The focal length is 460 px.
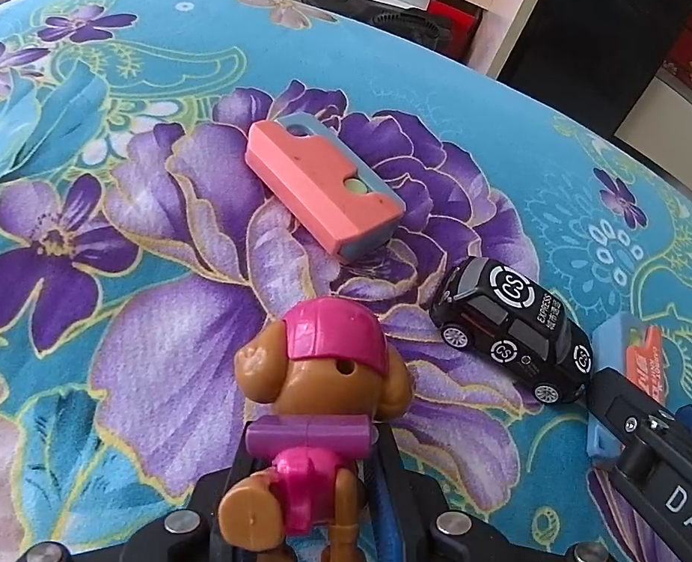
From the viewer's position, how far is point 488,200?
0.722 feet

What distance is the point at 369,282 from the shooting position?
176 mm

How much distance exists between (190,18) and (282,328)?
0.246 meters

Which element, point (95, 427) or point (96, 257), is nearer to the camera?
point (95, 427)

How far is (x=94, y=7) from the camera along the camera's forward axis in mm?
246

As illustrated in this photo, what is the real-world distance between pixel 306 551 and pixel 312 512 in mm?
42

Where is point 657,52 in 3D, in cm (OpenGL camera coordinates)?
(78.2, 58.0, -84.9)

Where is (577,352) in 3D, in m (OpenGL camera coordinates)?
(0.091, -0.026, -0.162)

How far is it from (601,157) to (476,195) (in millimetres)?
135

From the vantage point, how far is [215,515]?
0.252 feet

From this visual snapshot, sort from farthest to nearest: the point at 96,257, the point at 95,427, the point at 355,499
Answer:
the point at 96,257 → the point at 95,427 → the point at 355,499

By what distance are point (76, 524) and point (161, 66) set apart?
22.4 centimetres

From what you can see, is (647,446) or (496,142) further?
(496,142)

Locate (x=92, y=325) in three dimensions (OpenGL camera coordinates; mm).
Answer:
(-83, -13, -134)

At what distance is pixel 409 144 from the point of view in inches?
8.99

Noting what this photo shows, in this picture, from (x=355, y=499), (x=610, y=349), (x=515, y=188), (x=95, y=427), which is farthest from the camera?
(x=515, y=188)

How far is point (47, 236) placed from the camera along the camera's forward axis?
14.0 cm

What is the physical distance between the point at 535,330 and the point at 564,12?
1094mm

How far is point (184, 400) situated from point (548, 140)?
0.862 ft

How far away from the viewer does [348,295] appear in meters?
0.168

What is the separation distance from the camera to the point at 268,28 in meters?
0.267

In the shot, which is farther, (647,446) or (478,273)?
(478,273)

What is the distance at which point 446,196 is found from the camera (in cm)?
21.4
